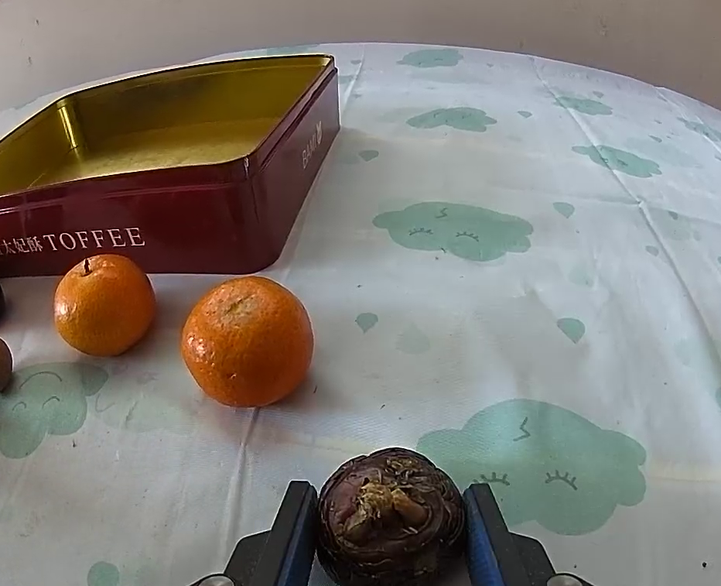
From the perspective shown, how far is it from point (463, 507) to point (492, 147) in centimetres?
24.4

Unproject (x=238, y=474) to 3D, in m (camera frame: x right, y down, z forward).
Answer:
(-0.036, 0.052, 0.129)

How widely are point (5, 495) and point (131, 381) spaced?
6.5 centimetres

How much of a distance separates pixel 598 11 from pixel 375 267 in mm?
592

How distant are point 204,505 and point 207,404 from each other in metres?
0.04

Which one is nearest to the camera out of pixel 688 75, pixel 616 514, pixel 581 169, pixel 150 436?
pixel 616 514

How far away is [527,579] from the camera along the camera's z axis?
0.07 meters

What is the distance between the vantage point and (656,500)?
0.375ft

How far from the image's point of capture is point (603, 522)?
0.11m

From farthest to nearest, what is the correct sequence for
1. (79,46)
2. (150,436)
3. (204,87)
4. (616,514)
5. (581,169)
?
1. (79,46)
2. (204,87)
3. (581,169)
4. (150,436)
5. (616,514)

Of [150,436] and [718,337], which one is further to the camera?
[718,337]

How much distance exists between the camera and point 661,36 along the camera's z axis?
0.51 meters

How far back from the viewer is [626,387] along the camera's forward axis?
5.80 inches

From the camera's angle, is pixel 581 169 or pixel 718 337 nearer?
pixel 718 337

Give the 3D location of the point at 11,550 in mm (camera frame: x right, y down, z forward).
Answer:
(-116, 75, 107)

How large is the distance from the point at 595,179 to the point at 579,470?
20.2 cm

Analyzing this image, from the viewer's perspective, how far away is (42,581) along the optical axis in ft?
0.33

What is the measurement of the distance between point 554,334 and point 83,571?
179 mm

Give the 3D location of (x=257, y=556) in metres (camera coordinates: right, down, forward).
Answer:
(-0.021, 0.051, 0.082)

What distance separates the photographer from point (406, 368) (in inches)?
6.18

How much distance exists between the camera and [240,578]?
0.07 metres

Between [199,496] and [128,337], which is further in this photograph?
[128,337]

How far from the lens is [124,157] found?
0.31 meters
